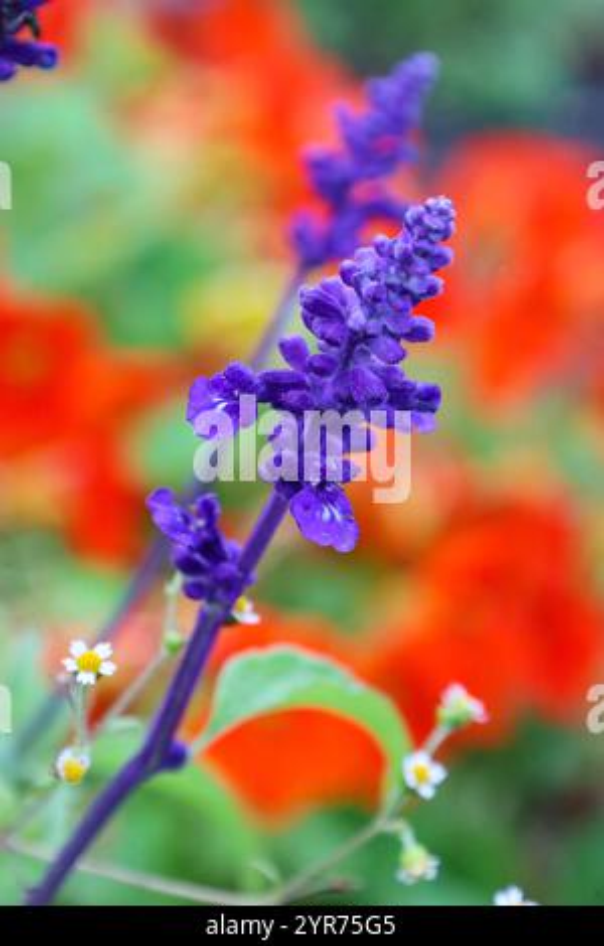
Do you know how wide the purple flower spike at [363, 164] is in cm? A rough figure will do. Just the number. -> 2
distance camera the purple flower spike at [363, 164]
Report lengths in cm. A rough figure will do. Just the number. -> 52
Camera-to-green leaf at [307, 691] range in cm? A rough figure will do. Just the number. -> 45
